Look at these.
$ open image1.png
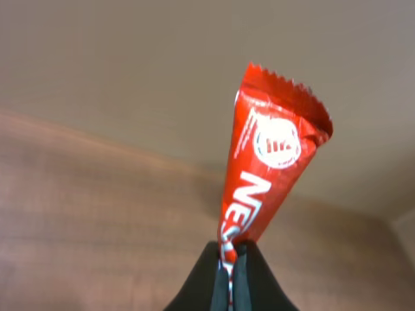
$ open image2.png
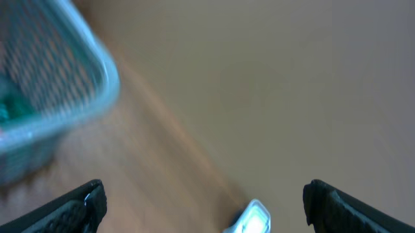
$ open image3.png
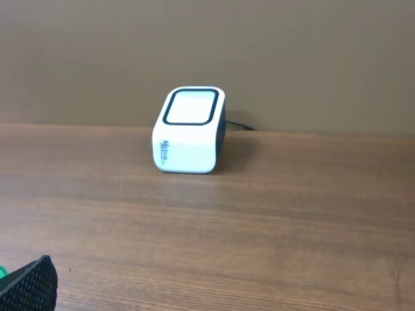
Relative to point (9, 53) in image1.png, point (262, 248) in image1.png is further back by 6 in.
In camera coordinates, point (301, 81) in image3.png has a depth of 23 in.
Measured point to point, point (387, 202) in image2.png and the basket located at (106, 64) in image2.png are 25 in apart.
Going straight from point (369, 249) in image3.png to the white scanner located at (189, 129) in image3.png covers 11 in.
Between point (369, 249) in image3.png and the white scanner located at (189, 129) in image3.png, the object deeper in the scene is the white scanner located at (189, 129) in image3.png.
